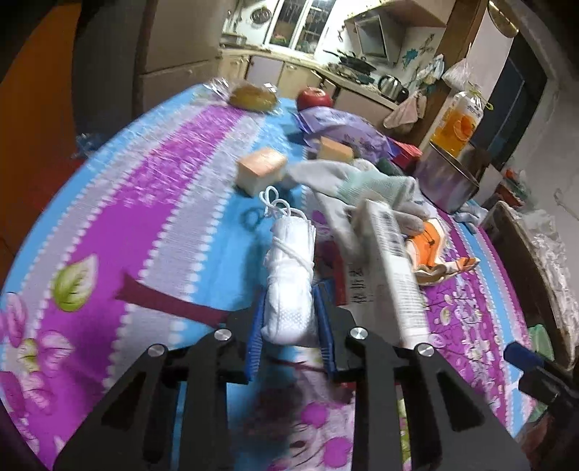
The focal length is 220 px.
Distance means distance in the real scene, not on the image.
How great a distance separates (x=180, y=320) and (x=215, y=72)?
1.521 m

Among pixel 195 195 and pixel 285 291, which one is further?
pixel 195 195

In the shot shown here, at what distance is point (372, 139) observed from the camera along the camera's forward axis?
331 mm

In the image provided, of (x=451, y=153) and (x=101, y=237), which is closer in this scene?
(x=101, y=237)

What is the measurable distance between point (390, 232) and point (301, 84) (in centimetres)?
289.6

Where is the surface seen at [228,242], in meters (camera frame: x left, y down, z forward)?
(0.049, 0.003, 0.168)

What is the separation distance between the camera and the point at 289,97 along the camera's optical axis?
95.72 inches

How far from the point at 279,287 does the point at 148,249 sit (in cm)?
10.6

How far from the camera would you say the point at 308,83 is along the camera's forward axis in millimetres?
2075

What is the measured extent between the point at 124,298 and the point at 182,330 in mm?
47

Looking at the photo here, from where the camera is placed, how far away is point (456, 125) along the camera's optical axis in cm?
37.7

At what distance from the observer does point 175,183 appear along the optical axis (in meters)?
0.191

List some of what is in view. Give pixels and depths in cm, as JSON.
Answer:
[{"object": "pale glove", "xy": [362, 185], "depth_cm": 18.2}, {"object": "long white box", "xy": [391, 268], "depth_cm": 11.3}, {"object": "flowered tablecloth", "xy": [152, 225], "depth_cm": 15.4}, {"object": "purple bag", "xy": [344, 127], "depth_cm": 30.7}, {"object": "apple", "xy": [315, 98], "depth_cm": 38.4}, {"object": "orange wrapper", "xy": [431, 246], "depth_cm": 16.8}]

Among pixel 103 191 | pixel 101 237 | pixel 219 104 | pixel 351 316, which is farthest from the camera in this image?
pixel 219 104

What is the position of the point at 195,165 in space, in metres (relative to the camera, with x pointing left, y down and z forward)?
(0.105, -0.081, 0.216)

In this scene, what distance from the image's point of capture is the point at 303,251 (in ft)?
0.418

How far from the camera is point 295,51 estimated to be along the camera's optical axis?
2344mm

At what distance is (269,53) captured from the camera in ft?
6.897
